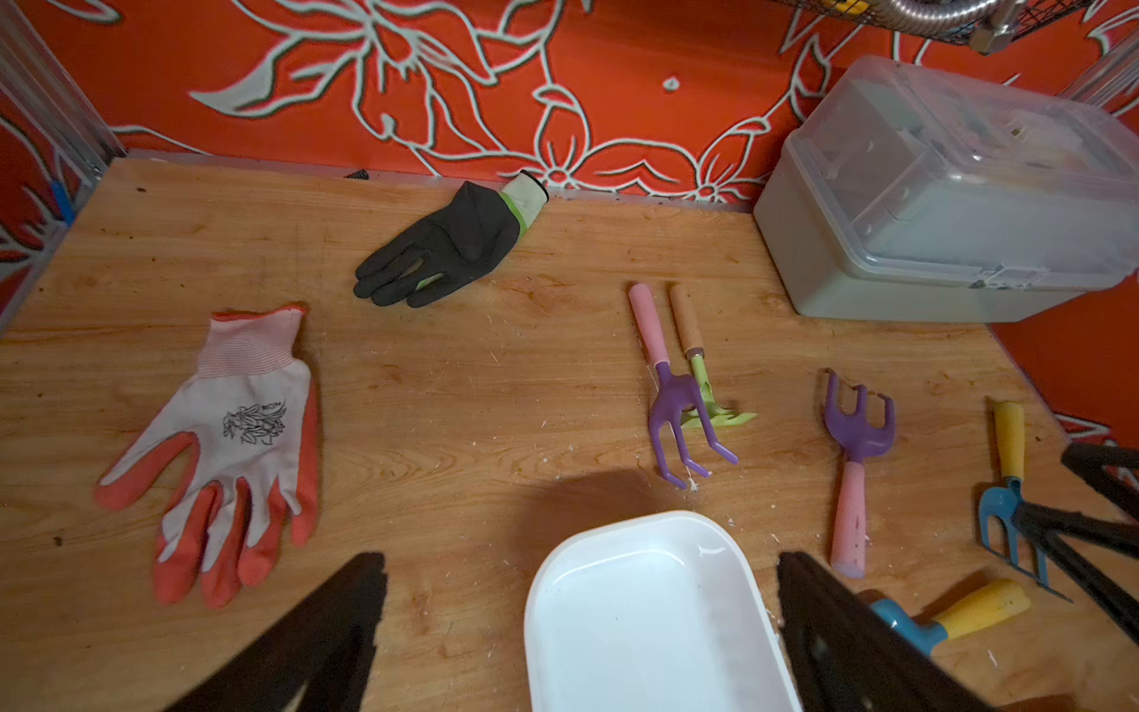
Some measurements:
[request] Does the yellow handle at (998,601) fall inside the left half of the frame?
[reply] no
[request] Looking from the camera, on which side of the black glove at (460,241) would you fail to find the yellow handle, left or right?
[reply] left
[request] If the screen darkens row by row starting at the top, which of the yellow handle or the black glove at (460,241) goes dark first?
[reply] the black glove
